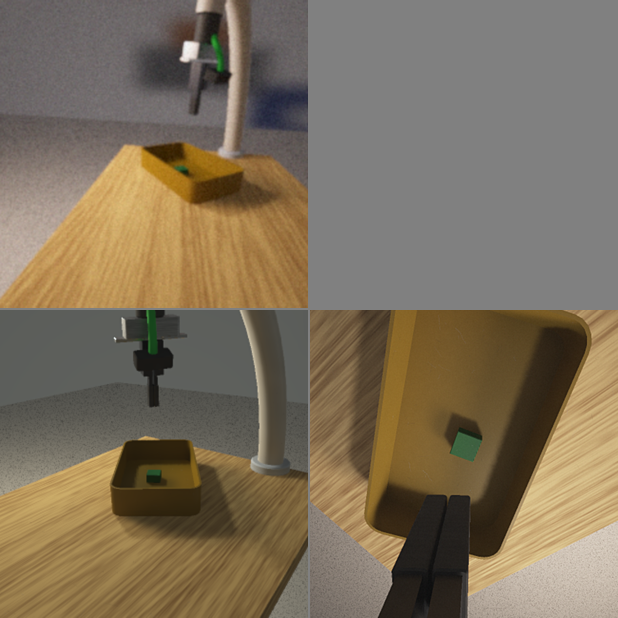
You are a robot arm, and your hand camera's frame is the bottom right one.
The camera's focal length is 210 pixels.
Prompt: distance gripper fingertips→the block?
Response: 6.2 inches

